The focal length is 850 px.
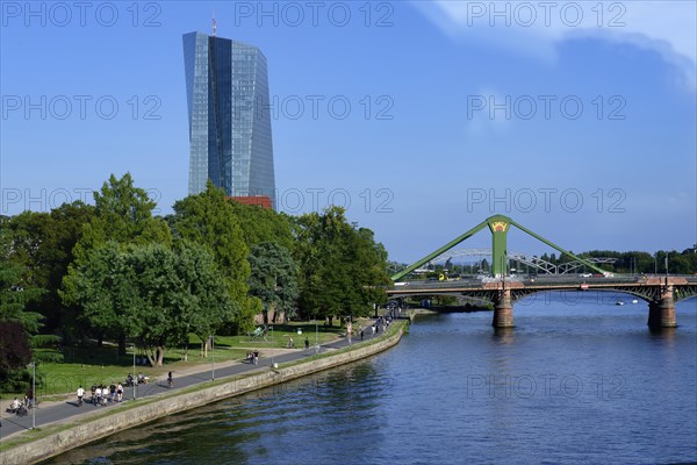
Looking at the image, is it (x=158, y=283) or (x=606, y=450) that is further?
(x=158, y=283)

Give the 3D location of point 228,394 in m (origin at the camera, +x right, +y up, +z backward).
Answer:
(-9.95, -13.41, -70.06)

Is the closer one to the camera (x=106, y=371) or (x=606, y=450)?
(x=606, y=450)

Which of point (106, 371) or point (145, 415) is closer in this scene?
point (145, 415)

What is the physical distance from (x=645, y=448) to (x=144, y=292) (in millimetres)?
45962

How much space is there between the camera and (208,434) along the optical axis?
2217 inches

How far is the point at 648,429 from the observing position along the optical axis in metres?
59.1

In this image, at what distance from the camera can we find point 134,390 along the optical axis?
6347 centimetres

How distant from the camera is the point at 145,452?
51094mm

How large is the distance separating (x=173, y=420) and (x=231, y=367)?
770 inches

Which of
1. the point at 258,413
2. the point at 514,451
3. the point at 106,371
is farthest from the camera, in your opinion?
the point at 106,371

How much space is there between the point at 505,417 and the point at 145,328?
109ft

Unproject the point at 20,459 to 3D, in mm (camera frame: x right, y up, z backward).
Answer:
(-17709, -12256, -45688)

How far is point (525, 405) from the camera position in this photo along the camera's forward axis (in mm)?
68750

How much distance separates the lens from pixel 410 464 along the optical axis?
4931cm

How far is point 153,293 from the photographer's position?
77938mm

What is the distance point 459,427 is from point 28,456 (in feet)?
95.4

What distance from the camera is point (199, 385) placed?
225 feet

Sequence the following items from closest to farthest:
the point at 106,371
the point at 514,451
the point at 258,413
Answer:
1. the point at 514,451
2. the point at 258,413
3. the point at 106,371

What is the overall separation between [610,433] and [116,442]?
32892mm

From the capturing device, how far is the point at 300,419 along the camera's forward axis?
61.8 m

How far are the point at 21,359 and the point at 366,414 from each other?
25.1m

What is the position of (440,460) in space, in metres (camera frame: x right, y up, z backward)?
(5.47, -13.52, -50.16)
